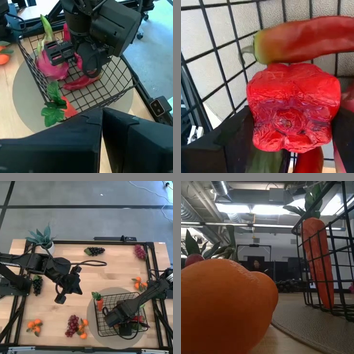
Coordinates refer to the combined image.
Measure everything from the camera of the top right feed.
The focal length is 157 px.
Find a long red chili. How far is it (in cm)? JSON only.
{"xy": [328, 35], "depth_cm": 12.7}
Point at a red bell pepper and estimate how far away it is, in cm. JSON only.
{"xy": [289, 108], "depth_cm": 9.3}
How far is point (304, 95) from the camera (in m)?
0.088
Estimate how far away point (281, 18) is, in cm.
15.5
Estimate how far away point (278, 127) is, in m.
0.095
